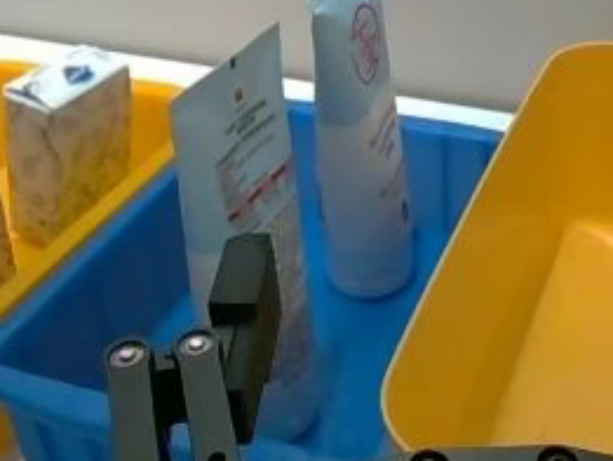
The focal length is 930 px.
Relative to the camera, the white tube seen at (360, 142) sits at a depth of 420 mm.
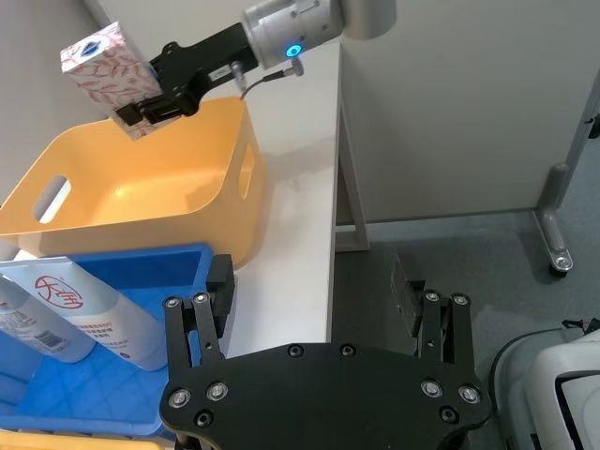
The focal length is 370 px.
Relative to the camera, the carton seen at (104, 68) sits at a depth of 320 mm.
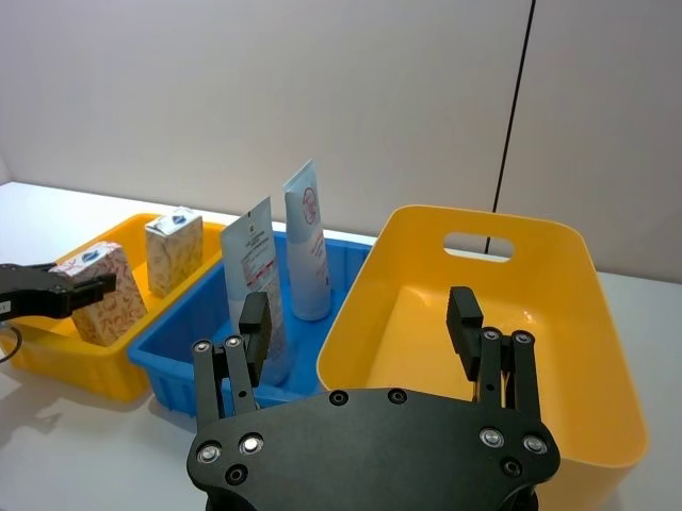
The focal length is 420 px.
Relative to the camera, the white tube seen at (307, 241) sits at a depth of 414 mm.
